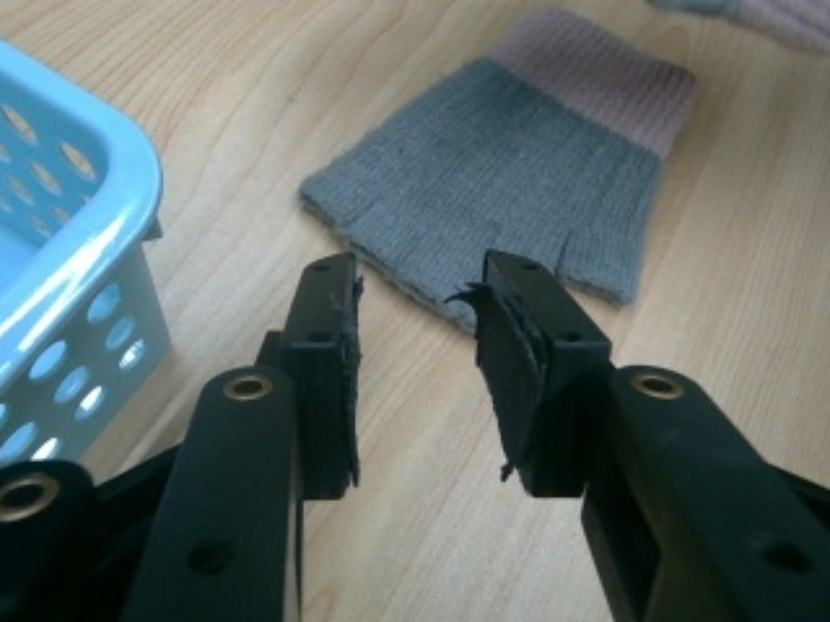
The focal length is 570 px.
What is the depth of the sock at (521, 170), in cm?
22.0
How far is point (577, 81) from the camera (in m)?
0.237
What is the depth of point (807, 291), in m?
0.214
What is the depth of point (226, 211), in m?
0.190
